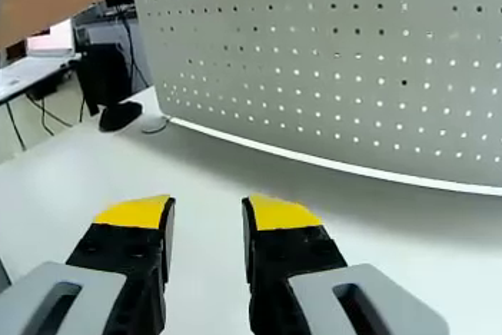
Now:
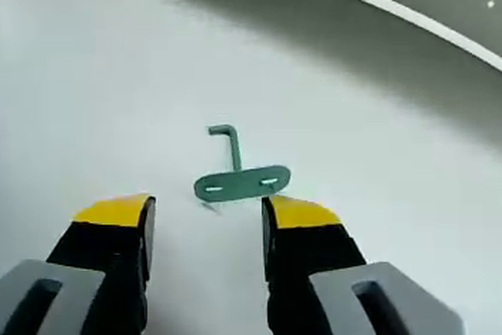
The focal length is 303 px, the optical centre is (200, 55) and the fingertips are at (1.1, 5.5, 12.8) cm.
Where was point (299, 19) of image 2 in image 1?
[331, 200]
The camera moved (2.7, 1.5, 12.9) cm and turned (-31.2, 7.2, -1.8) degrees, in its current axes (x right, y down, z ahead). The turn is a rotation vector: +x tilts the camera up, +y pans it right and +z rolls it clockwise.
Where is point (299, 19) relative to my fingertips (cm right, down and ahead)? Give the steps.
Match in image 1: (331, 200)
Lens distortion: too large to triangulate
Depth by eye ≈ 21.9 cm
Right of the camera ≈ 7.5 cm
Down from the camera ≈ -2.7 cm
From the fingertips = (right, down, depth) - fingertips = (7.5, -2.7, 21.9) - (1.1, 5.5, 12.8) = (6.4, -8.2, 9.1) cm
Between the fingers? no
